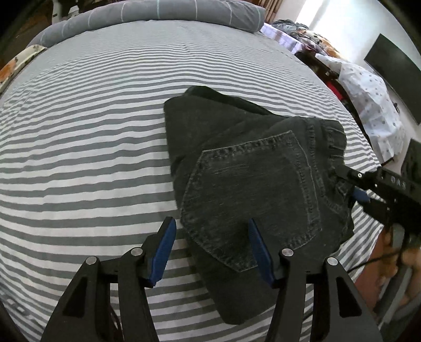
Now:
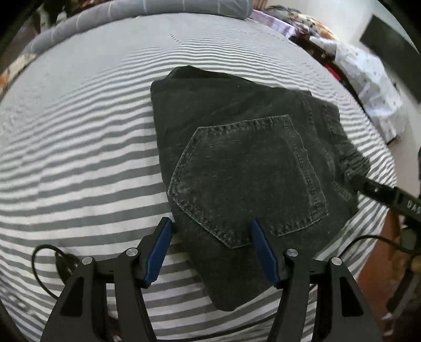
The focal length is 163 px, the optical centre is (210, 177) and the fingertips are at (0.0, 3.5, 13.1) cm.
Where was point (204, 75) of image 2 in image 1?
[216, 97]
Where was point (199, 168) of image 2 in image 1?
[207, 197]
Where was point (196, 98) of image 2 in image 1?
[206, 118]
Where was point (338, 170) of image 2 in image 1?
[334, 188]
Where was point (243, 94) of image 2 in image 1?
[249, 117]
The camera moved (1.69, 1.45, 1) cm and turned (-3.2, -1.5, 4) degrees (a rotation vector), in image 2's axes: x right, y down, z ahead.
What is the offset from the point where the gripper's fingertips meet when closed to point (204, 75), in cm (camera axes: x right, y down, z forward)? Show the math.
Match in image 1: (216, 97)
Lens distortion: too large to triangulate
Estimated depth ≈ 17.4 cm
Right of the camera ≈ -0.9 cm
Down from the camera ≈ -12.8 cm
Offset = (right, down, depth) - fingertips = (-0.9, -12.8, 17.4) - (0.0, 3.5, 13.1) = (-0.9, -16.3, 4.3) cm
Between the fingers? no
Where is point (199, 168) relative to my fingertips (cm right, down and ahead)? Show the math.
Match in image 1: (207, 197)
Lens distortion: small
Without the rotation = (207, 197) rotated by (3.2, 1.5, -4) degrees = (212, 188)
Shift in y = 188 - 168 = 20 px
Pixels from centre = 188 - 177 = 11 px
Depth = (focal length × move down - pixels from centre × move ahead) / shift = (163 × 1.45 - 11 × 1) / 20 = (236.35 - 11) / 20 = 225.35 / 20 = 11.3 cm
Right of the camera = (x - centre x) × depth / focal length = (199 - 210) × 11.3 / 163 = -0.8 cm
Down from the camera = (y - centre y) × depth / focal length = (168 - 177) × 11.3 / 163 = -0.6 cm
Offset = (right, down, depth) - fingertips = (-0.8, -0.6, 11.3) - (0.0, 3.5, 13.1) = (-0.8, -4.1, -1.8) cm
Between the fingers? no
